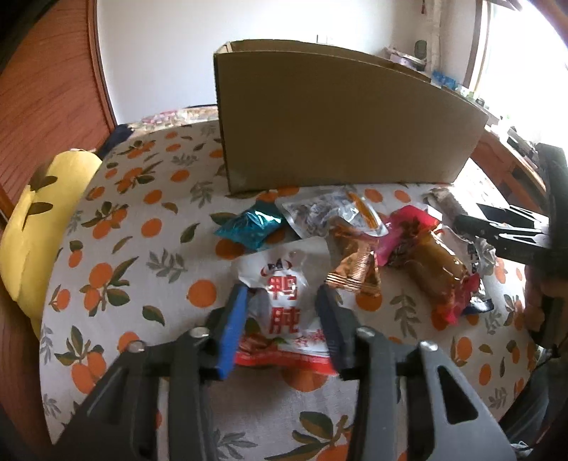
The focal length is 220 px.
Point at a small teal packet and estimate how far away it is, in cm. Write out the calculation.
Pixel: (249, 228)
Opposite edges: (240, 214), (263, 240)
Apparent size = sqrt((263 - 240)^2 + (240 - 214)^2) = 35 px
Physical size: about 2.4 cm
Distance from the camera = focal length * physical size / apparent size = 220 * 2.4 / 35 = 15.1 cm
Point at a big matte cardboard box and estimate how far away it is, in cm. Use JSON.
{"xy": [308, 114], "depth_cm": 13.8}
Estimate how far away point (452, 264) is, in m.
0.118
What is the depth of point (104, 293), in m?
0.122
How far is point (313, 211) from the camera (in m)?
0.165
